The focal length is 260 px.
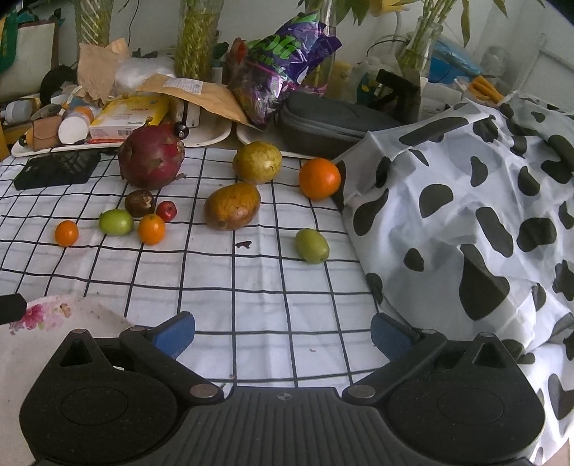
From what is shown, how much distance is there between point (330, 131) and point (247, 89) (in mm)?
154

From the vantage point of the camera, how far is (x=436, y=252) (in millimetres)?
246

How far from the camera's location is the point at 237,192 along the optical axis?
0.26 meters

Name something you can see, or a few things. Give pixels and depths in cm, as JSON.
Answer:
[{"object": "spotted sheet", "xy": [466, 215], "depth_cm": 25.9}]

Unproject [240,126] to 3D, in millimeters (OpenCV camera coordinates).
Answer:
(-67, -196, 391)

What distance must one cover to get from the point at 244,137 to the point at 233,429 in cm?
38.9

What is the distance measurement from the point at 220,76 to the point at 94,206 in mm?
585

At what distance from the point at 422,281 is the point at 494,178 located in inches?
7.79

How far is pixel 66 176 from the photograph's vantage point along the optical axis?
266 millimetres

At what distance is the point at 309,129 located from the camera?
329 mm

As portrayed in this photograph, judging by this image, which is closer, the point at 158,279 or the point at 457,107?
the point at 158,279

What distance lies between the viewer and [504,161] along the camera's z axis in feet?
0.85

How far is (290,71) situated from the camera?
34.6cm

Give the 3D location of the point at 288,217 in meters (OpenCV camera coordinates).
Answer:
(0.006, -0.036, 0.303)

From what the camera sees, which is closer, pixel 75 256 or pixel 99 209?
pixel 75 256

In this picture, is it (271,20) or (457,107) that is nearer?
(457,107)

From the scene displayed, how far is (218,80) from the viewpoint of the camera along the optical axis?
2.087 feet

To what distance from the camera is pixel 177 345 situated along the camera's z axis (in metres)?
0.10
